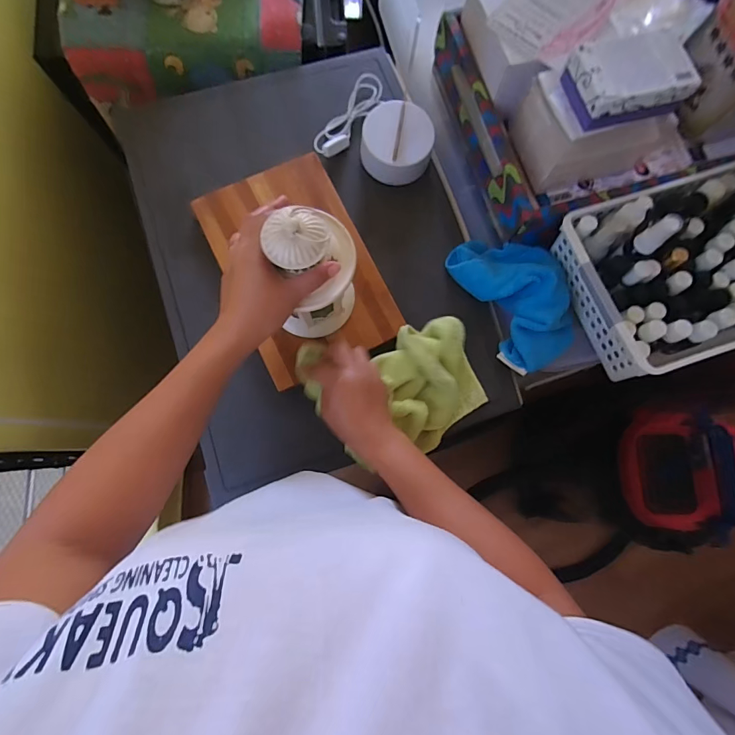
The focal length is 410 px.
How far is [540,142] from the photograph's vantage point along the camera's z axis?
46.3 centimetres

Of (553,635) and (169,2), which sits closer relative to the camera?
(553,635)

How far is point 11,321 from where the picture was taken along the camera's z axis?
748 millimetres

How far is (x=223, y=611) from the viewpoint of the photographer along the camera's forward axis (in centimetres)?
18.8

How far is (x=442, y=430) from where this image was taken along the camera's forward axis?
19.32 inches

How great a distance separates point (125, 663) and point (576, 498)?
1.321m

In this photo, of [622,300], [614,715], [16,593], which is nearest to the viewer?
[614,715]

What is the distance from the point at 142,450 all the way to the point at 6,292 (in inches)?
25.92

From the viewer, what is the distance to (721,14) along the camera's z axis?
42.3 centimetres

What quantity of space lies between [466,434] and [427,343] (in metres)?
0.896

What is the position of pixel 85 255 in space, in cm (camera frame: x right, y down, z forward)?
(-59.0, -23.5, 85.3)

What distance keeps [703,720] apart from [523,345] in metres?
0.351

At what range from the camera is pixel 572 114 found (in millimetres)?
433

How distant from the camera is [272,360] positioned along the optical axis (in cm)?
49.4

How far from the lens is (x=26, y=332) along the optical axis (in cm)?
77.6

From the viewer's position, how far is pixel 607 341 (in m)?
0.492

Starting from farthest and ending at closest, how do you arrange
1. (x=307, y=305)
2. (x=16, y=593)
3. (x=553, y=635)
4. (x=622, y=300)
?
(x=622, y=300), (x=307, y=305), (x=16, y=593), (x=553, y=635)

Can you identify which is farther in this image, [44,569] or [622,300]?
[622,300]

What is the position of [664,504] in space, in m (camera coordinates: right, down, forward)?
(0.566, 0.261, 0.777)

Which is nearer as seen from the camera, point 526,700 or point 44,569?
point 526,700

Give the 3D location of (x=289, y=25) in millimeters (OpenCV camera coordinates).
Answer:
(-109, -477, 568)

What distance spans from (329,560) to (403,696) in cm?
7.3

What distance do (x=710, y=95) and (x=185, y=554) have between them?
2.237ft
